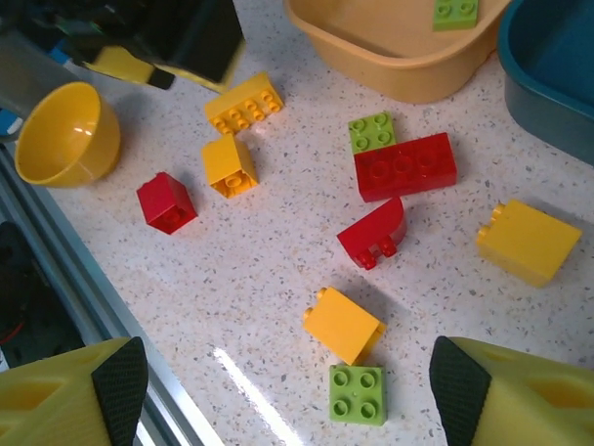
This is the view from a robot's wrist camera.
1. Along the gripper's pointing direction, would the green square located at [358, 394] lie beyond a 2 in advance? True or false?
True.
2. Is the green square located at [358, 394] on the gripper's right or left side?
To grasp the green square located at [358, 394], the jaws have to slide right.
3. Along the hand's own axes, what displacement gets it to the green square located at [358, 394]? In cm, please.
In the end effector's own frame, reaching the green square located at [358, 394] takes a move of 4.3 cm to the right, 12.3 cm down and 8.7 cm forward.
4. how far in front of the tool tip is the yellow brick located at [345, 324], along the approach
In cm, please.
The approach-axis offset between the TCP and the yellow brick located at [345, 324] is 11.0 cm.
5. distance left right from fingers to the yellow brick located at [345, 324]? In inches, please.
The lateral move that lines the hand up with the yellow brick located at [345, 324] is 1.4 in to the right.
